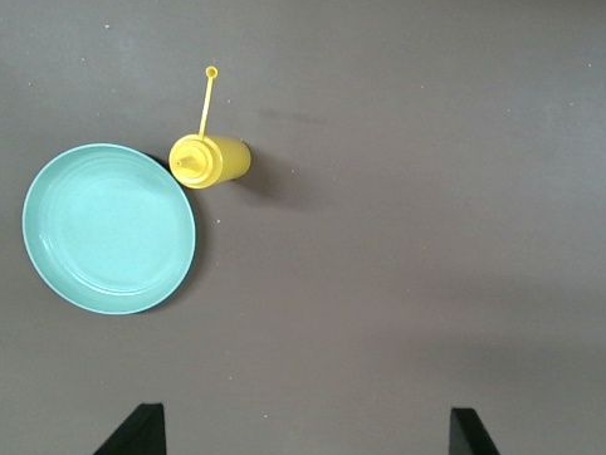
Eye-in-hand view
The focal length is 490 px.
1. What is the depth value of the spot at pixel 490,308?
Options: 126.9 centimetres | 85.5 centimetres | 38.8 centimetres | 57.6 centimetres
57.6 centimetres
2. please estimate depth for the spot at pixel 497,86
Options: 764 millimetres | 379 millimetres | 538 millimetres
538 millimetres
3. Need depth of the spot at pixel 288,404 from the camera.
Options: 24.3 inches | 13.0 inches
24.3 inches
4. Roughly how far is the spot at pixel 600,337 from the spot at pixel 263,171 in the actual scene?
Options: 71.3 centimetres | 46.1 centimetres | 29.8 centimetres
46.1 centimetres
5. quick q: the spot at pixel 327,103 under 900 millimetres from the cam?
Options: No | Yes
Yes
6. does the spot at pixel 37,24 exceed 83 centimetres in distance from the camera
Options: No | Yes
No
